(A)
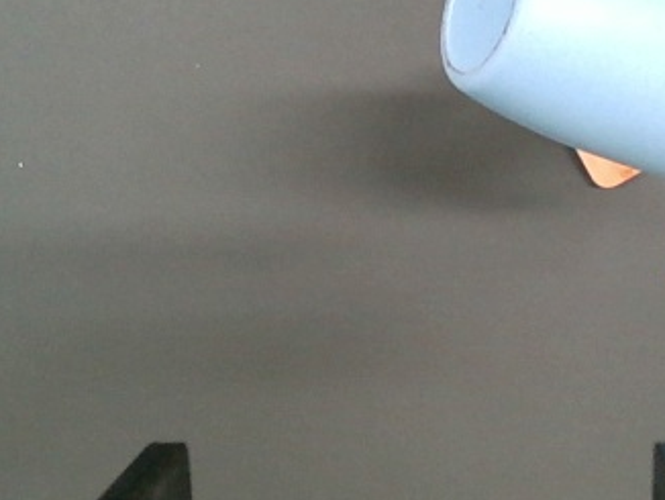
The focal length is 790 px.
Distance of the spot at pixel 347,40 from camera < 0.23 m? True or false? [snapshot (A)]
false
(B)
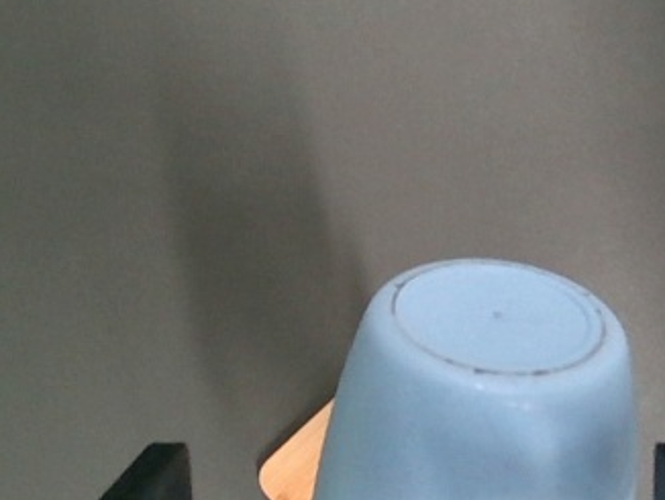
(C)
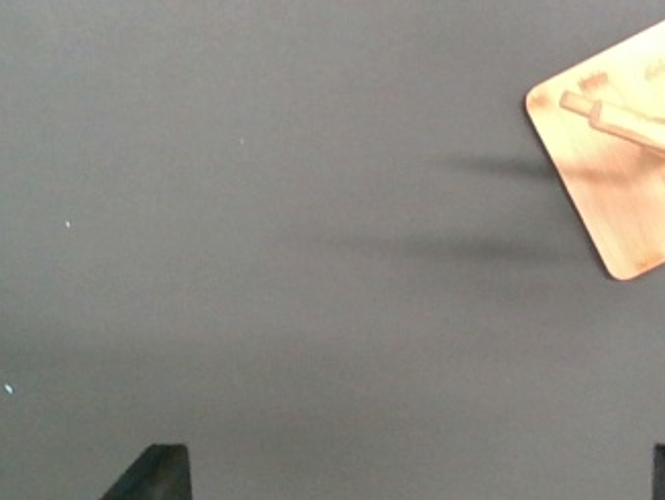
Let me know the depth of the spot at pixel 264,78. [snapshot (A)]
0.576 m
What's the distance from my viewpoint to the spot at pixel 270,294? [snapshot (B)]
0.490 m
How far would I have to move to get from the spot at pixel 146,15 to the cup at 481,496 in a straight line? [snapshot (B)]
0.431 m
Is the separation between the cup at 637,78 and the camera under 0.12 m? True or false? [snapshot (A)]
false
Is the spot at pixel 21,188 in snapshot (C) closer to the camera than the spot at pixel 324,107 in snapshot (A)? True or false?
false
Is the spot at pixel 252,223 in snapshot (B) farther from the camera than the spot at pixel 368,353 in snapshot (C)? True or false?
false
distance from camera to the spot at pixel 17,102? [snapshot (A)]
0.616 m
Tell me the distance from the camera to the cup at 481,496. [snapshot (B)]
0.141 m
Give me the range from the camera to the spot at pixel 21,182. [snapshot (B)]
0.509 m
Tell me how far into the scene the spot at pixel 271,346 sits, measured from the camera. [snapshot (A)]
0.644 m
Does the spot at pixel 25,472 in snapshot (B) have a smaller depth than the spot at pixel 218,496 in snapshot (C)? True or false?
true
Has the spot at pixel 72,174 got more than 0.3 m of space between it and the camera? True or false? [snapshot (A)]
true
